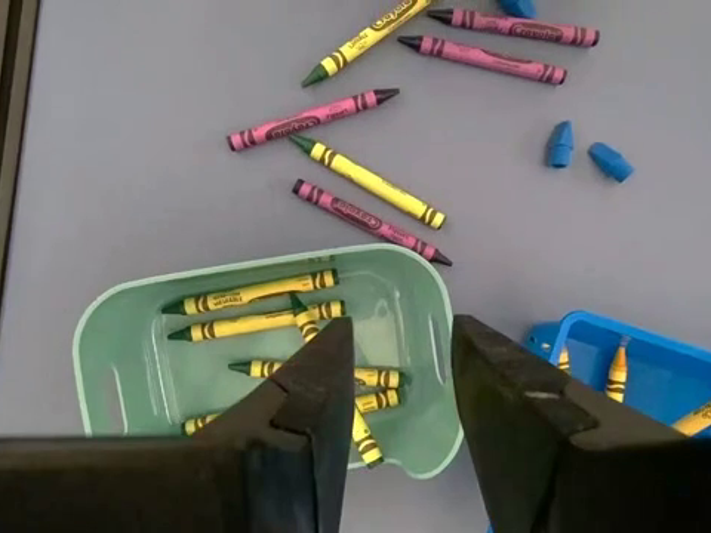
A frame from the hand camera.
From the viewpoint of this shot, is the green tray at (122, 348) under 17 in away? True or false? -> True.
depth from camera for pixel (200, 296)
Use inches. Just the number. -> 9.6
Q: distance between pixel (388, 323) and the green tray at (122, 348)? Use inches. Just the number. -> 5.2
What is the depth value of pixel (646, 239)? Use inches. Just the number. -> 10.5
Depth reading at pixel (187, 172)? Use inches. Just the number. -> 9.9
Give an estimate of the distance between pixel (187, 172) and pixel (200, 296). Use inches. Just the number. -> 2.6
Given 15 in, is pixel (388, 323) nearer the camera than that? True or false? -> True.
